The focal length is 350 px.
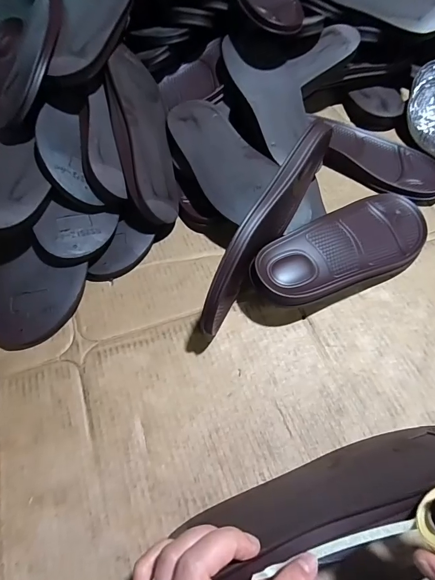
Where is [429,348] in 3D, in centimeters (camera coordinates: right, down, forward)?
(21.9, 6.0, 36.1)

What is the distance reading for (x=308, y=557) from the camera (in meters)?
0.210

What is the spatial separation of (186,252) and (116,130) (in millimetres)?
169

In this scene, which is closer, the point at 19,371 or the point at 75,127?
the point at 19,371

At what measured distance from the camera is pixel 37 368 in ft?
1.168

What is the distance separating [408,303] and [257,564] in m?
0.298

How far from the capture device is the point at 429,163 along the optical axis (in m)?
0.500

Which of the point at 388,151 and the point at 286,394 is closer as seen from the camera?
the point at 286,394

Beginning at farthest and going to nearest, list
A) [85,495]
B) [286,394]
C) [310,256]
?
1. [310,256]
2. [286,394]
3. [85,495]

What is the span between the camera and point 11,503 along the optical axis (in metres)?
0.288

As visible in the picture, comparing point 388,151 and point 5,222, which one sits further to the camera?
point 388,151

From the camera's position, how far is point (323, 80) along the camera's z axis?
0.544 meters

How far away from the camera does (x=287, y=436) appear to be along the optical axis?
0.318 metres

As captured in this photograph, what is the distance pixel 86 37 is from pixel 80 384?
0.398 metres

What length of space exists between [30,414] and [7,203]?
21.5cm

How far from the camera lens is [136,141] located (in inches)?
16.43

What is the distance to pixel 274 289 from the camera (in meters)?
0.350

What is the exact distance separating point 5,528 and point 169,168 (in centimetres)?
41.4

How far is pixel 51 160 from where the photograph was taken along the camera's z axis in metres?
0.388

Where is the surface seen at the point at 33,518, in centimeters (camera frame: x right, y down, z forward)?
(-14.9, 18.4, 28.2)

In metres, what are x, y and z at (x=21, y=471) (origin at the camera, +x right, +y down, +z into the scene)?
(-0.169, 0.156, 0.301)

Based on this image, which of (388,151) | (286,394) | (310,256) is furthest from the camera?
(388,151)

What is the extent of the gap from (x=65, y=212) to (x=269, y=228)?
0.234 m
